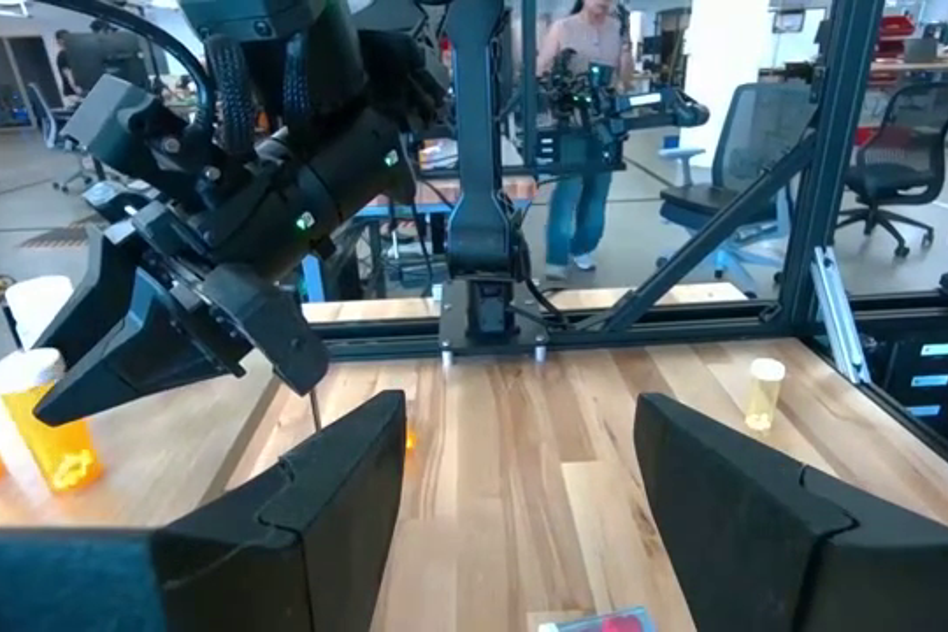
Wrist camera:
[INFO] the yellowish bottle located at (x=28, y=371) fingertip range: 24.5cm.
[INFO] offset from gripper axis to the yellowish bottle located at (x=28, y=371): Left 20.5cm; down 4.8cm.
